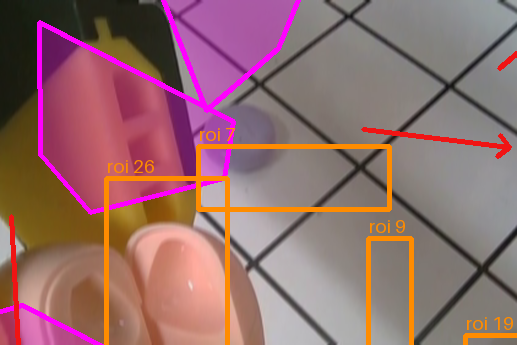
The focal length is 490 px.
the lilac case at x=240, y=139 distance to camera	32 cm
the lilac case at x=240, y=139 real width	5 cm
